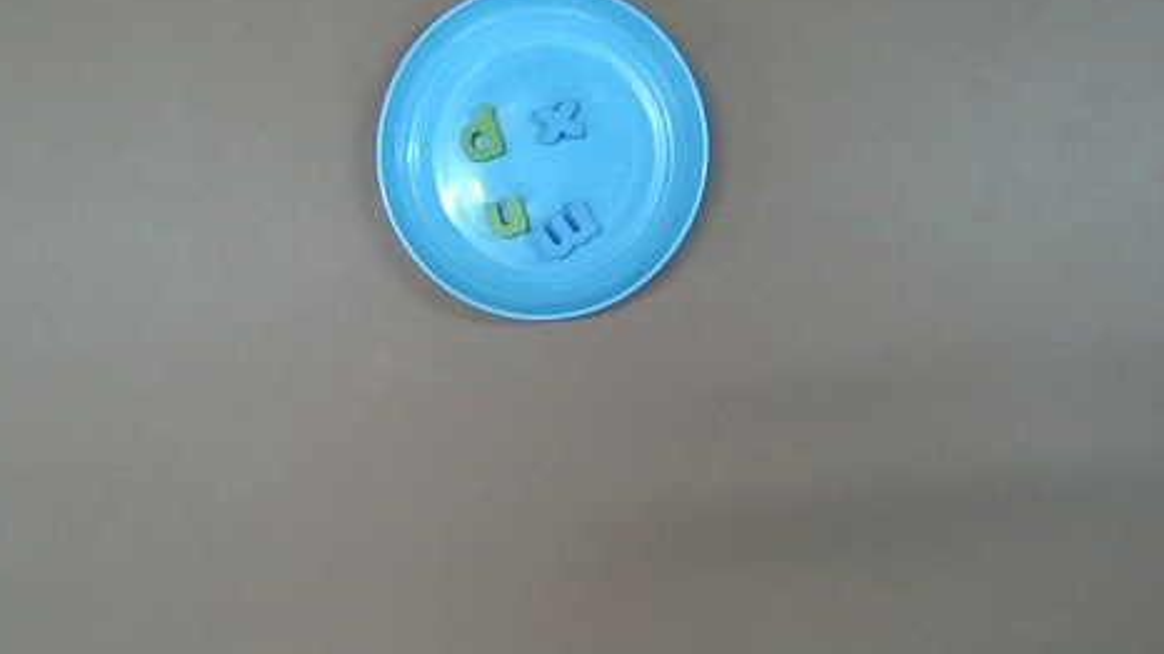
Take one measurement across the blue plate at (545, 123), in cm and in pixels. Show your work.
True size: about 19.9 cm
Opposite edges: (378, 149), (708, 149)
Size in pixels = 708 - 378 = 330 px
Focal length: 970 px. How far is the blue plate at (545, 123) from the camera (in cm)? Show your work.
Depth = focal length * true size / size in pixels = 970 * 19.9 / 330 = 58.5 cm
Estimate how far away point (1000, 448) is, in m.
0.624
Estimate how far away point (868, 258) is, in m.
0.609
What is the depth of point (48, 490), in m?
0.651
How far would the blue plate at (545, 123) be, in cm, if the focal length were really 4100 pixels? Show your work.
Depth = focal length * true size / size in pixels = 4100 * 19.9 / 330 = 247.2 cm
